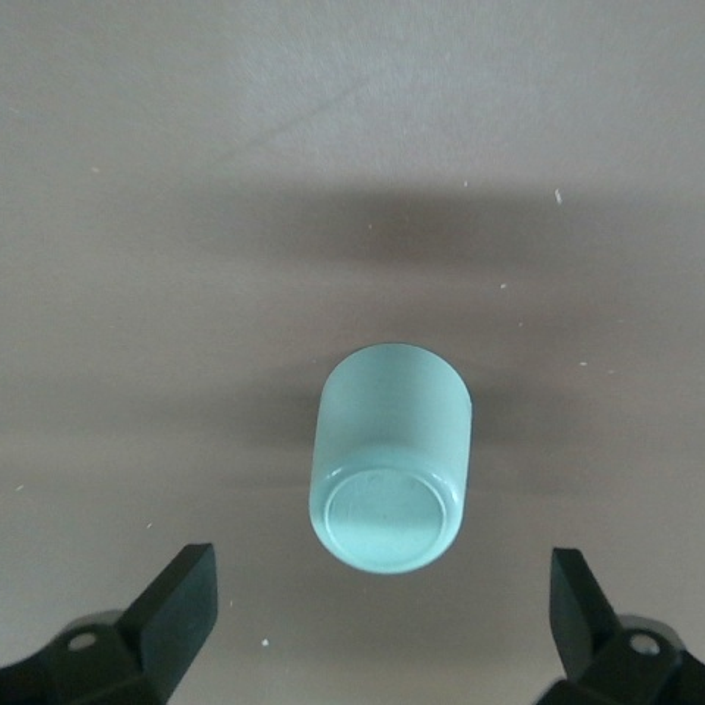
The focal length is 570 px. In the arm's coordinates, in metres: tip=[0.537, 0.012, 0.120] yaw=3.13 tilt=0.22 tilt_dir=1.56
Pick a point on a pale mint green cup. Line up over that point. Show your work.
Pale mint green cup: at (395, 410)
Going straight down, the gripper lands at: (394, 492)
Offset right in the picture ~ 0.000 m
Offset up in the picture ~ 0.017 m
Picture right, in the arm's axes = (cos(yaw), sin(yaw)) = (cos(3.13), sin(3.13)) = (-1.000, 0.012)
Picture up, in the arm's axes = (-sin(yaw), cos(yaw)) = (-0.012, -1.000)
Move = offset right * picture right + offset up * picture up = 0.000 * (-1.000, 0.012) + 0.017 * (-0.012, -1.000) = (0.000, -0.017) m
Goal = tip + move = (0.537, 0.012) + (0.000, -0.017) = (0.537, -0.005) m
Length of the move = sqrt(0.000**2 + (-0.017)**2) = 0.017 m
Lined up to begin with (within 0.02 m)? 0.017 < 0.02, so yes
